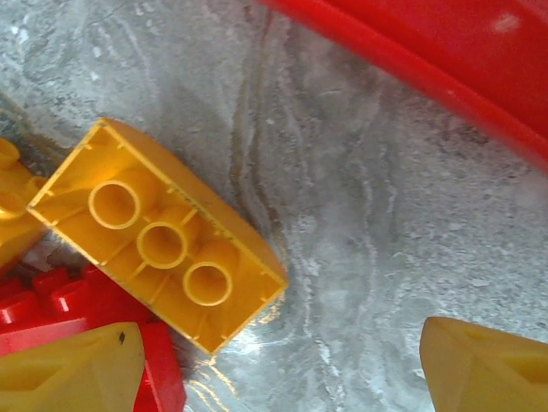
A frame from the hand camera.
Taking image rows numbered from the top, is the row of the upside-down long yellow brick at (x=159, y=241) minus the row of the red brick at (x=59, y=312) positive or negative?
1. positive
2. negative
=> 2
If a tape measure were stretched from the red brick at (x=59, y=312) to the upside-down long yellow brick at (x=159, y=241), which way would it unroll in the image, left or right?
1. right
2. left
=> 1
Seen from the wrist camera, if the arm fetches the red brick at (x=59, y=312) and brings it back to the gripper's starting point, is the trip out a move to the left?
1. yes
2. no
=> 1
